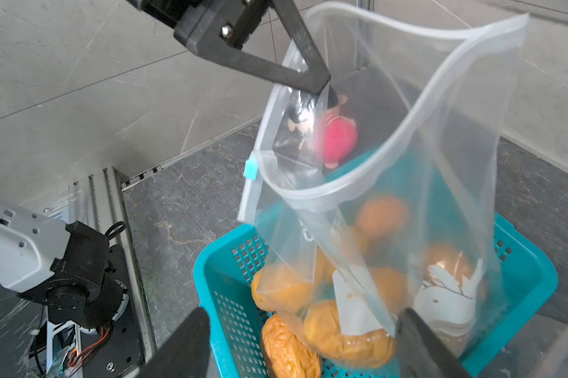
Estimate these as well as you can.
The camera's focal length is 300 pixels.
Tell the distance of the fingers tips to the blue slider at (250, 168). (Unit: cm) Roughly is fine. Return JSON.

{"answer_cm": 11}

